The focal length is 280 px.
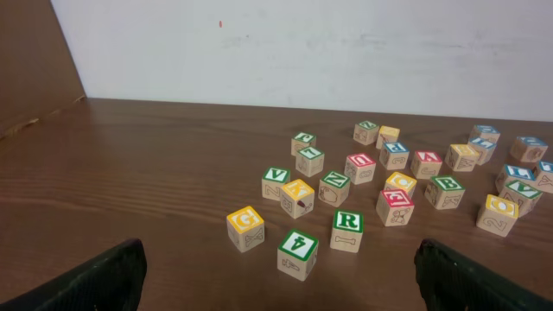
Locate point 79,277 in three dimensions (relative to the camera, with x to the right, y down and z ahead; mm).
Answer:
(-48, 29, 67)

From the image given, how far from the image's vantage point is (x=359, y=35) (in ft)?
1.741

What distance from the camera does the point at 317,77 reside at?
0.582 metres

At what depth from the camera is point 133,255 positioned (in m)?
0.088

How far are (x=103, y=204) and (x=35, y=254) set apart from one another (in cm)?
8.2

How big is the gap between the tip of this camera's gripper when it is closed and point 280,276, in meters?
0.193

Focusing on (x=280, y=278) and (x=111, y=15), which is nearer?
(x=280, y=278)

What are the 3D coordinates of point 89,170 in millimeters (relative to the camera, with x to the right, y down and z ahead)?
(-283, 22, 416)

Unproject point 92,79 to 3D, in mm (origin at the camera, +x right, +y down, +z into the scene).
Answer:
(-435, -181, 652)

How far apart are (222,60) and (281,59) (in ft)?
0.408

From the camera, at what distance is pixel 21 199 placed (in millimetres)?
359

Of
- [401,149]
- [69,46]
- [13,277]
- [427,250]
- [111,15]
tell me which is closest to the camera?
[427,250]

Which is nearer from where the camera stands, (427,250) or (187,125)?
(427,250)

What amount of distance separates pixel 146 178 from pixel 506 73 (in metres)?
0.669

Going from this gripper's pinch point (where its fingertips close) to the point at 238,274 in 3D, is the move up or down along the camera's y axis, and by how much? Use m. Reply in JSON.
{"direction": "down", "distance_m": 0.081}

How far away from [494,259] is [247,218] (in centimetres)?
25.9

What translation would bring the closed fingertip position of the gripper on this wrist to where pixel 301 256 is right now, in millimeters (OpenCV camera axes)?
(22, 57, 159)

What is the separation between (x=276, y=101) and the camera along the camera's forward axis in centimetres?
62.1

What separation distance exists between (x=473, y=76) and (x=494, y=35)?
0.246 feet

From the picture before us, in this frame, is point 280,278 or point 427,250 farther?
point 280,278

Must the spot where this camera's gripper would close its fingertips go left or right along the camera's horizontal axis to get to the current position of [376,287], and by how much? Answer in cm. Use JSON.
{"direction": "right", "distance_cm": 9.3}

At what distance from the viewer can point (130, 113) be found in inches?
23.33

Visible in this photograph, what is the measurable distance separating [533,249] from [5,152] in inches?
29.43

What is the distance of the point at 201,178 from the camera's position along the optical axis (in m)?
0.400

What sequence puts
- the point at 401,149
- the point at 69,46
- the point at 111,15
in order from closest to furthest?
the point at 401,149 < the point at 111,15 < the point at 69,46

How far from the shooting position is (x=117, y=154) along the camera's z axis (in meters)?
0.454

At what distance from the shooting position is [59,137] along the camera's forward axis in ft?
1.647
